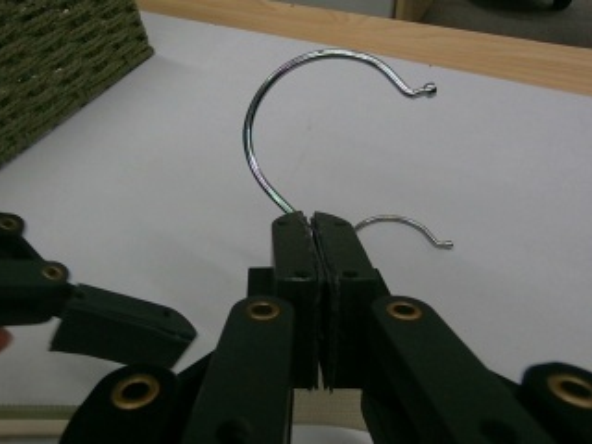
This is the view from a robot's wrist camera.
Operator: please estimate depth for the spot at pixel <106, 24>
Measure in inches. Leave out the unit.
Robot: 11.6
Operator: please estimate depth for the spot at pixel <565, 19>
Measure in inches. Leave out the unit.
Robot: 55.5
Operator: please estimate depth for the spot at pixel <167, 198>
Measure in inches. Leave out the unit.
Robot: 9.4
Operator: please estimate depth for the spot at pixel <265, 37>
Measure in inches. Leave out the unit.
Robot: 13.5
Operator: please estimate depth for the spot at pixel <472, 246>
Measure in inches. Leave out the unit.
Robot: 7.9
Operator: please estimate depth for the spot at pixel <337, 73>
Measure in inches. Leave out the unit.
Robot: 11.9
